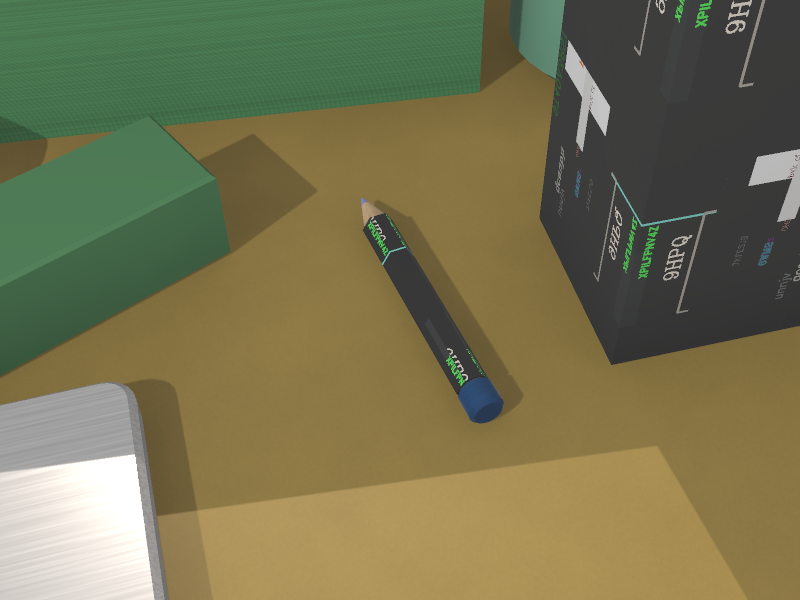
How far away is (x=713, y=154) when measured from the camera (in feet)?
0.80

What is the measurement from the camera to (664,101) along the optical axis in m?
0.23

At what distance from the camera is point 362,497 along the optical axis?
0.27 metres

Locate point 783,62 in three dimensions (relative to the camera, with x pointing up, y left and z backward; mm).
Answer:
(51, -83, -228)

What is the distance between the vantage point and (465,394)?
281 millimetres

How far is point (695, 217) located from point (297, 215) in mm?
133

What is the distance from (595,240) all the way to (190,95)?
0.16 metres

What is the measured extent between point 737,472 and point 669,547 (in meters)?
0.03

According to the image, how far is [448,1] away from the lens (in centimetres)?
35.2

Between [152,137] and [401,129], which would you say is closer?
[152,137]

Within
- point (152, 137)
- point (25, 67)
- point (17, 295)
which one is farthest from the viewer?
point (25, 67)

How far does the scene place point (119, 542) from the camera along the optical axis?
248 mm

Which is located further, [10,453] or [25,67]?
[25,67]

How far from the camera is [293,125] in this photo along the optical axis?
37.0 centimetres

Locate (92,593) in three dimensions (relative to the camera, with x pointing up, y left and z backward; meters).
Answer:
(-0.067, 0.070, -0.240)

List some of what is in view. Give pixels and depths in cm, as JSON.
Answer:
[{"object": "pencil", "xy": [432, 317], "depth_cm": 29.7}]

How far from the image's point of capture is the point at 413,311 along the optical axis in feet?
0.99
